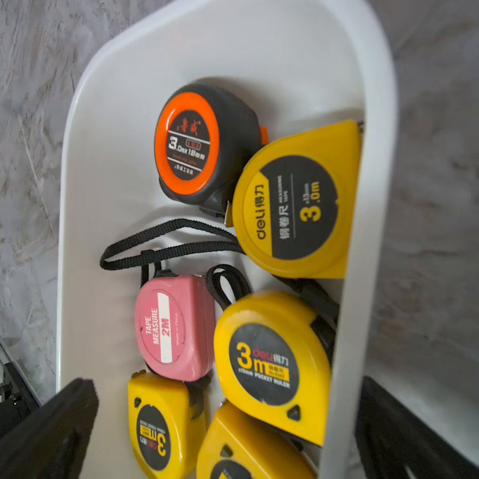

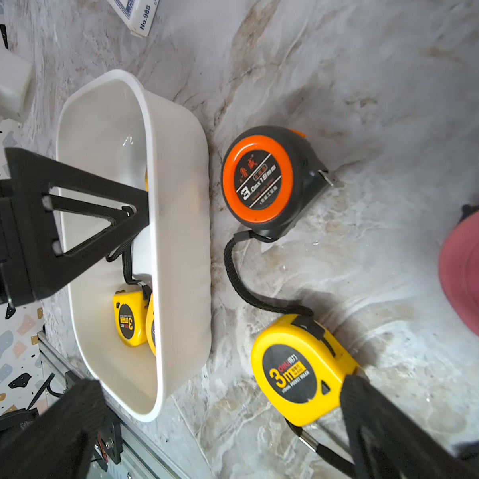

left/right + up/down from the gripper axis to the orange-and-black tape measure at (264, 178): 0.021 meters to the right and 0.050 meters up, then it's aligned.
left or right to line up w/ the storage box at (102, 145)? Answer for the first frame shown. Left, no doubt.
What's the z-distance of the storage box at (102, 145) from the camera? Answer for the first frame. Close to 0.165 meters.
